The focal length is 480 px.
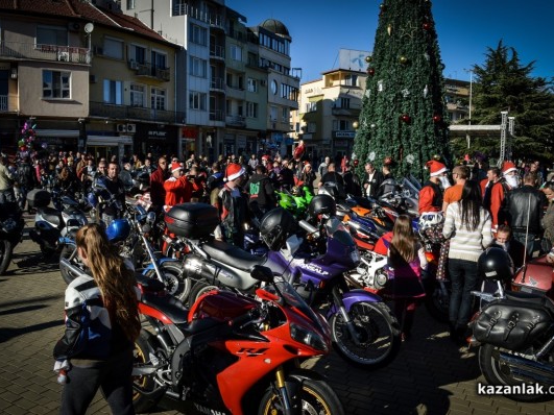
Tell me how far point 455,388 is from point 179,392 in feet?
8.67

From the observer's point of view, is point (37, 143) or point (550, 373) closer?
point (550, 373)

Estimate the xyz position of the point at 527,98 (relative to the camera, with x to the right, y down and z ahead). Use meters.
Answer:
(20.18, -8.79, 38.21)

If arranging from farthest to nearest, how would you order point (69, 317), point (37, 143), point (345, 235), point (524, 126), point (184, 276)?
point (524, 126) > point (37, 143) > point (184, 276) > point (345, 235) > point (69, 317)

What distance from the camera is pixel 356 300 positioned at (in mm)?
4996

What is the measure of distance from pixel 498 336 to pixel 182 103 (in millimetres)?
42853

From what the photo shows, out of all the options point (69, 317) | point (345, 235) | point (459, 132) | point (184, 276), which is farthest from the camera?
point (459, 132)

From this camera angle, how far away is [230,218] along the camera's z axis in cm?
778

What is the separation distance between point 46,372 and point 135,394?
140 cm

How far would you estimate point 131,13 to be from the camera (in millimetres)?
47212

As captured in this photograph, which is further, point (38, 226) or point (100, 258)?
point (38, 226)

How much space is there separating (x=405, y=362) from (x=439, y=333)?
3.84ft

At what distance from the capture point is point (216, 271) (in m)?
5.44

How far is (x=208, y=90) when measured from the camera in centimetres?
4684

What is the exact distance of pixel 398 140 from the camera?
1443 centimetres

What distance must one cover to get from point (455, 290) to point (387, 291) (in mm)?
800

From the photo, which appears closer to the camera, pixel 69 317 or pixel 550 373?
pixel 69 317

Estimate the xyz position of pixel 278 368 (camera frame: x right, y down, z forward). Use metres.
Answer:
(0.01, 1.11, 3.29)

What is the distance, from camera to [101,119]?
1402 inches

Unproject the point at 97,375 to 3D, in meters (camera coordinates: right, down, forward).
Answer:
(-1.10, 1.03, 2.95)

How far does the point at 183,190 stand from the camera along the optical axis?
9753mm

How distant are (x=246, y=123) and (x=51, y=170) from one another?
33301mm

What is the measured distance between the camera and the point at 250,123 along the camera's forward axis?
54.8 m
